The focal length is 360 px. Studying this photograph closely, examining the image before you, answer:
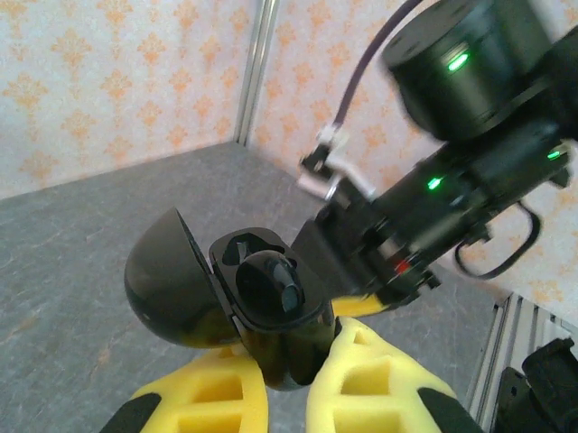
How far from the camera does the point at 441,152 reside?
226mm

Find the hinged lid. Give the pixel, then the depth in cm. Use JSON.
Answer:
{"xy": [167, 289], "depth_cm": 6.7}

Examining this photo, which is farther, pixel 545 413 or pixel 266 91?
pixel 266 91

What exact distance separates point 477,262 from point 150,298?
78.2 cm

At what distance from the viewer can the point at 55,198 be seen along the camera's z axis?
0.59m

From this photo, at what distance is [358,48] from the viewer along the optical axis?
0.72 metres

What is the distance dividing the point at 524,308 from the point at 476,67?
2.145 feet

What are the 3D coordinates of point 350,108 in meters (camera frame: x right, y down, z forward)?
(0.145, -0.237, 0.774)

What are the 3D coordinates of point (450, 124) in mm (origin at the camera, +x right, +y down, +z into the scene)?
(90, -50, 192)

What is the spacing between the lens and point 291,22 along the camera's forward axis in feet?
2.58

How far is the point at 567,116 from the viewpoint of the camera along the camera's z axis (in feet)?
0.62

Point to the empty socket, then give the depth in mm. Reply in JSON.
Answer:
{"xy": [242, 248], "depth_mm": 92}

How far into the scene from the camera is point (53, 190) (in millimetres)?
603

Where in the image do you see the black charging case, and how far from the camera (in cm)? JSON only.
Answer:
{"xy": [270, 298], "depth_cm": 7.2}

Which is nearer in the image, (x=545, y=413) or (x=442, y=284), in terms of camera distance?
(x=545, y=413)

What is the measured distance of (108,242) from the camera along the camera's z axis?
0.54 m

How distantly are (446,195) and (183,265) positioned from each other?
0.18m

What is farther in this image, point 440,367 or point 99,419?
point 440,367

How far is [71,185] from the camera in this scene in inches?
24.68

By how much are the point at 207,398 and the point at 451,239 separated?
192 millimetres
